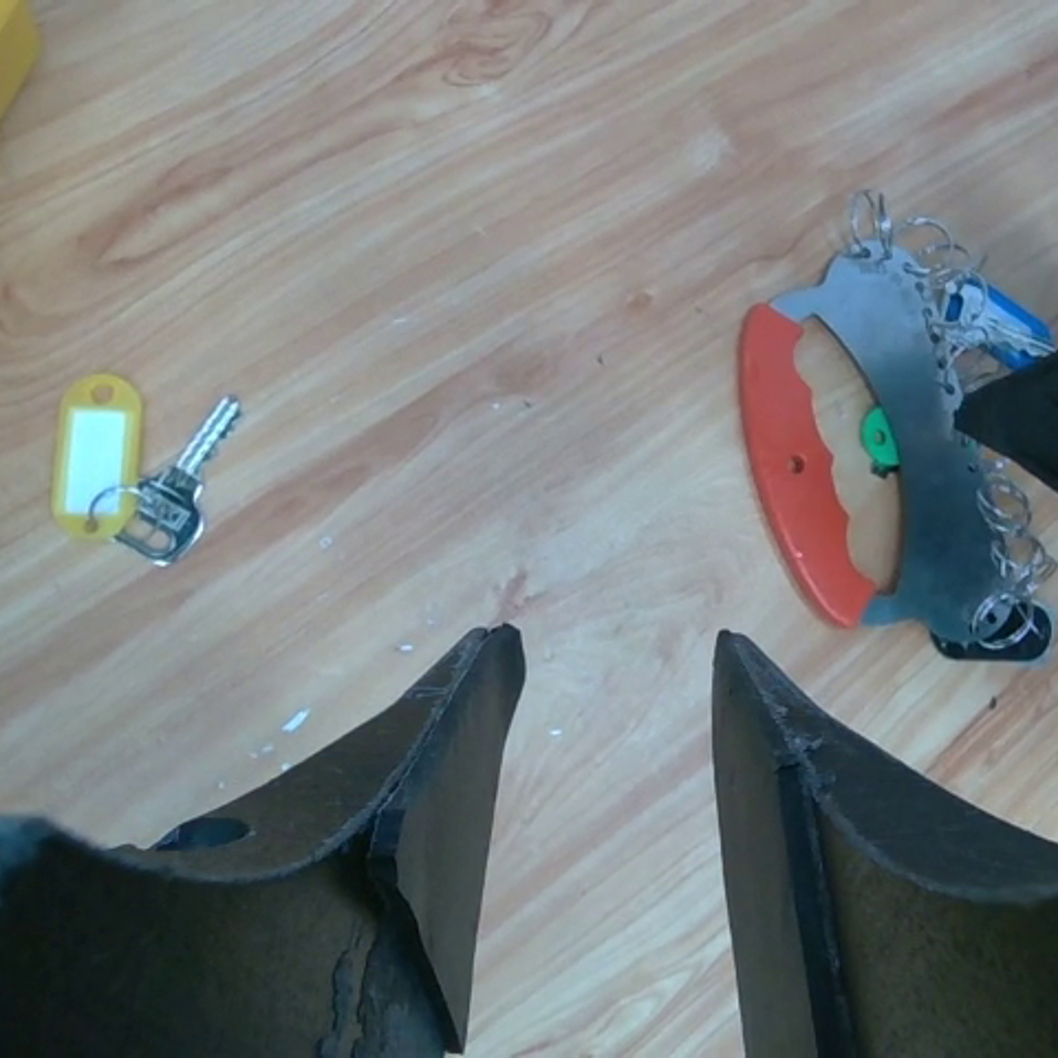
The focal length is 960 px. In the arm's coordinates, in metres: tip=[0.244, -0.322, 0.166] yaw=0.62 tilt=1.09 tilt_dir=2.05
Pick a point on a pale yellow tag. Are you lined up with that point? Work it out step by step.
Pale yellow tag: at (100, 452)
Where the gripper would land if it went straight down: (477, 680)
Error right in the image ≈ -0.112 m
Error up in the image ≈ 0.062 m
Image right, in the arm's axes = (cos(yaw), sin(yaw)) = (cos(0.62), sin(0.62)) = (0.814, 0.581)
Image up, in the arm's axes = (-sin(yaw), cos(yaw)) = (-0.581, 0.814)
Move = error right · image right + error up · image up = -0.112 · (0.814, 0.581) + 0.062 · (-0.581, 0.814) = (-0.127, -0.015) m
Goal = tip + move = (0.244, -0.322) + (-0.127, -0.015) = (0.117, -0.337) m
Length of the move = √((-0.127)² + (-0.015)²) = 0.128 m
Lined up (within 0.02 m)? 0.128 ≥ 0.02, so no
